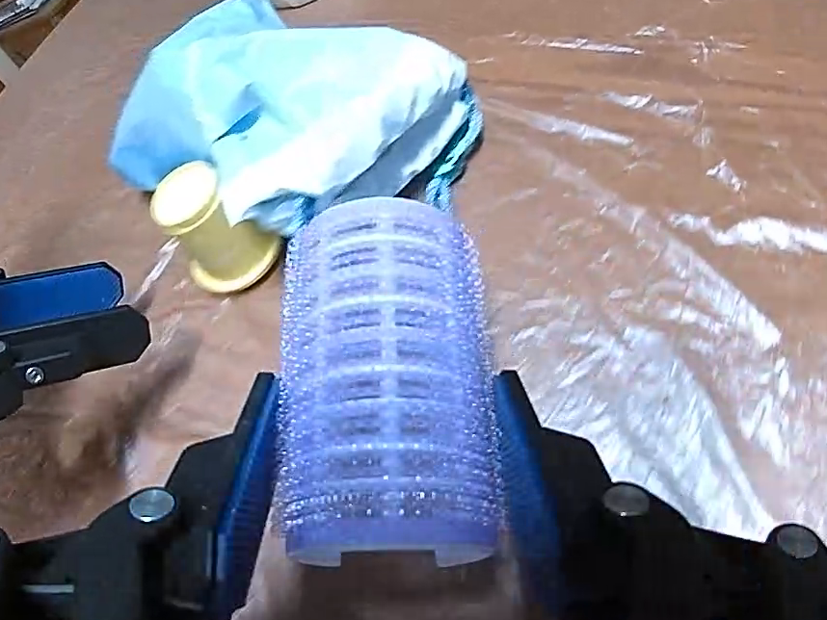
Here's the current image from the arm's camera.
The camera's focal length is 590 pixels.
Input: To bring the cup horizontally closer to the purple hair roller, is moving it leftward in the image the wrong way?
Output: yes
Input: Which way, right or left in the camera's view, would the cup move if kicked on the side turned away from the purple hair roller?
Output: right
